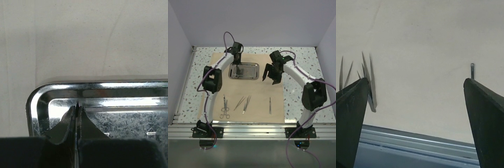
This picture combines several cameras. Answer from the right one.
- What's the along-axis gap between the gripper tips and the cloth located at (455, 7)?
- 9.4 centimetres
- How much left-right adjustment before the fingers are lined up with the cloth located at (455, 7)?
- right 4.0 centimetres
